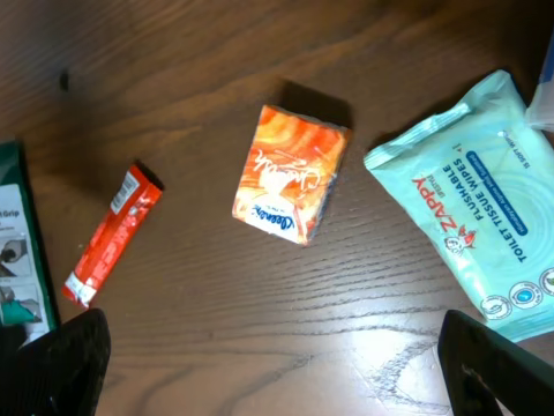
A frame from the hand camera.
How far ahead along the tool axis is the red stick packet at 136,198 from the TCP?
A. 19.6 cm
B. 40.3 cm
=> A
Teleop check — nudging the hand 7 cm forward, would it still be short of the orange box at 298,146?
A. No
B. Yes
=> B
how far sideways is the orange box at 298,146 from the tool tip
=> Right 1.5 cm
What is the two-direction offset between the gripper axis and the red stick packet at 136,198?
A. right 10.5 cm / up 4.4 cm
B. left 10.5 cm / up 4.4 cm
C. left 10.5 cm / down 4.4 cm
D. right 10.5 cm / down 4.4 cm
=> C
